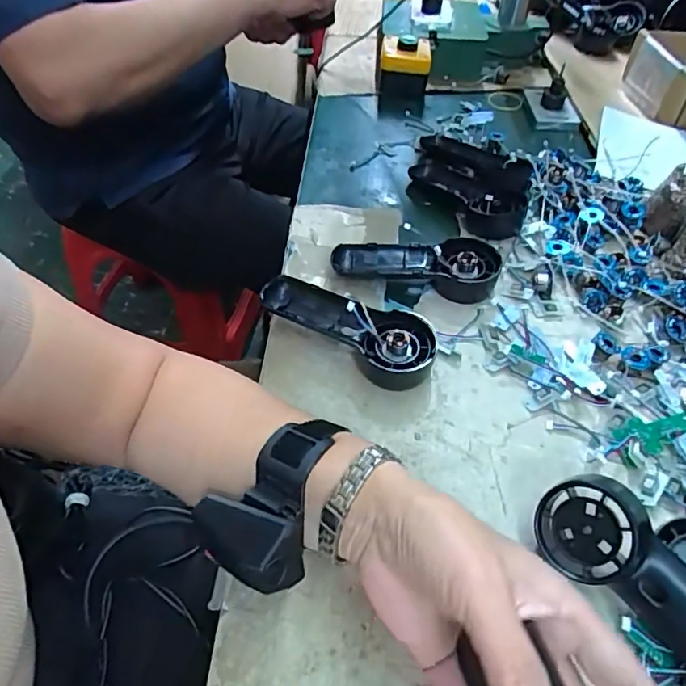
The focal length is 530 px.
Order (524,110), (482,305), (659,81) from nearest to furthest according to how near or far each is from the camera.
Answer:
(482,305) < (659,81) < (524,110)

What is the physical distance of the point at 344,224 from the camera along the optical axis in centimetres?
55.4

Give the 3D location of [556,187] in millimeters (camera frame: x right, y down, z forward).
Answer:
(236, -171, 572)

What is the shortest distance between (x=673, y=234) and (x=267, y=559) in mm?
502

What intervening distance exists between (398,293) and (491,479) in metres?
0.194

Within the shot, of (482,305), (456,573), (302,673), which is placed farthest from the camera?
(482,305)

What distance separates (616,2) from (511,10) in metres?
0.197

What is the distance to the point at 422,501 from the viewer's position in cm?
25.0

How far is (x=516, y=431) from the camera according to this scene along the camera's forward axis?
0.395 meters

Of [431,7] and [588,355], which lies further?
[431,7]

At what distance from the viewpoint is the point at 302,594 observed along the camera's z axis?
320 millimetres

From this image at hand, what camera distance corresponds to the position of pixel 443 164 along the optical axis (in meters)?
0.598

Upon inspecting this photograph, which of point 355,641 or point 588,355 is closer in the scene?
point 355,641

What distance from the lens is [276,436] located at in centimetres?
30.5

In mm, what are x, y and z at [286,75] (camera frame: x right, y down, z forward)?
(-127, -602, 1167)

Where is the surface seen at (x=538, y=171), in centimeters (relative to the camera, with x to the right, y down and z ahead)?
(22.3, -19.5, 59.0)

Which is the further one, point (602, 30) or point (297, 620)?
point (602, 30)

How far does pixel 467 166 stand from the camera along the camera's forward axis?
0.593 meters

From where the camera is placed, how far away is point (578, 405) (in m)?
0.408

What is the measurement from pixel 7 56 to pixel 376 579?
0.610 meters

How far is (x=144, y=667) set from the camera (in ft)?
1.301

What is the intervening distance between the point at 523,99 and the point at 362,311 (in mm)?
524

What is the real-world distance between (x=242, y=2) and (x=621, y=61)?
61.3cm
